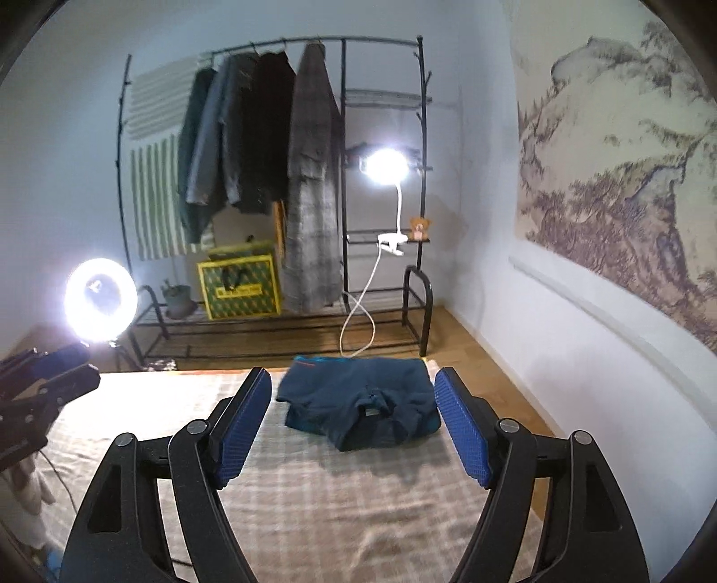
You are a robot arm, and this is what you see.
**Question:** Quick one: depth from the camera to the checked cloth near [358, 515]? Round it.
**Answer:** 35 centimeters.

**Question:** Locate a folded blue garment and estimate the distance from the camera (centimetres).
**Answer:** [358, 403], 50 centimeters

